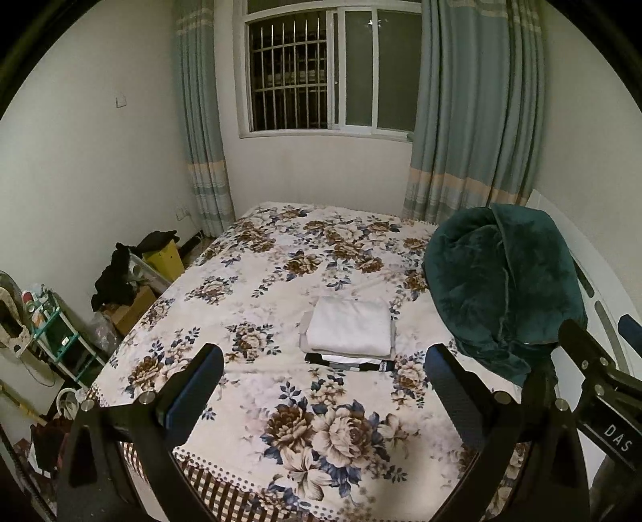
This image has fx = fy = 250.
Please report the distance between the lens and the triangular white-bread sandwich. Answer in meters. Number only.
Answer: Not in view
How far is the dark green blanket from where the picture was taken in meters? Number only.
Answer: 0.82
